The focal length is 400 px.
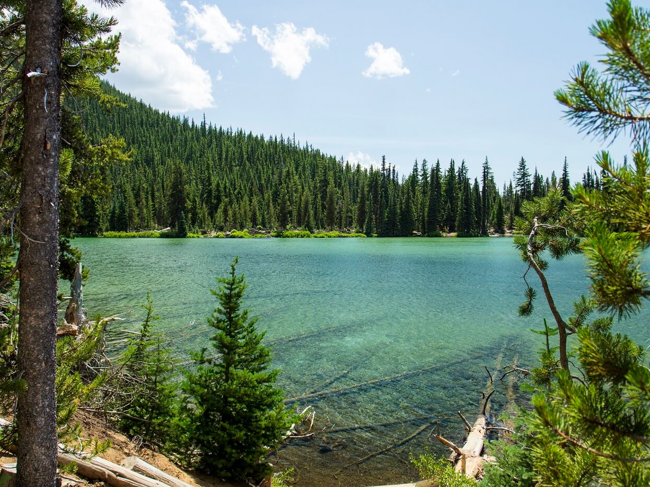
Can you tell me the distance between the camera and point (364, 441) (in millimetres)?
8524

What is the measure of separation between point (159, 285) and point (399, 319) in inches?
614

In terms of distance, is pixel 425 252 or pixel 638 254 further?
pixel 425 252

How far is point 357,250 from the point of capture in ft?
188

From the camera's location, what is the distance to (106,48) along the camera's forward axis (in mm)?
8044

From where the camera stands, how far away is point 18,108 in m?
4.43

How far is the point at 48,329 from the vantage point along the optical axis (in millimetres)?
3722

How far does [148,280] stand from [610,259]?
2885 cm

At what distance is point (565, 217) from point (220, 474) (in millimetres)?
5940

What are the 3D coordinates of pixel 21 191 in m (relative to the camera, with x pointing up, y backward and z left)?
(0.46, -3.63, 2.69)

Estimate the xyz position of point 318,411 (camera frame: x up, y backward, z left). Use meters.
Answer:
(-4.09, -9.84, 0.15)

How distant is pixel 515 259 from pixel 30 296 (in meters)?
47.0

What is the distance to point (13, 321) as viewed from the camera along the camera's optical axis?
4074 millimetres

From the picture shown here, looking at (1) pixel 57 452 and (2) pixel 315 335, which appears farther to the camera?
(2) pixel 315 335

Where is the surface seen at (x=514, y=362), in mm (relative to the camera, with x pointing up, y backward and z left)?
(-3924, -13165, -6259)

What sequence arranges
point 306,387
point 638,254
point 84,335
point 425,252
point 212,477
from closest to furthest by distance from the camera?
1. point 638,254
2. point 84,335
3. point 212,477
4. point 306,387
5. point 425,252

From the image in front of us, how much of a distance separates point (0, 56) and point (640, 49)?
628cm

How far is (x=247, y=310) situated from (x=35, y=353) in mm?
2978

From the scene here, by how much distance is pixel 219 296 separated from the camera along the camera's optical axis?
6.22 meters

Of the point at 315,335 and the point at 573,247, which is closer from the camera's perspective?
the point at 573,247

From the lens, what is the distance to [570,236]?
5.11 metres

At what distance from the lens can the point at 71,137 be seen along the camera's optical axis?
378 inches

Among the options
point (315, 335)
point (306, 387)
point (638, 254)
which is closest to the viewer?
point (638, 254)
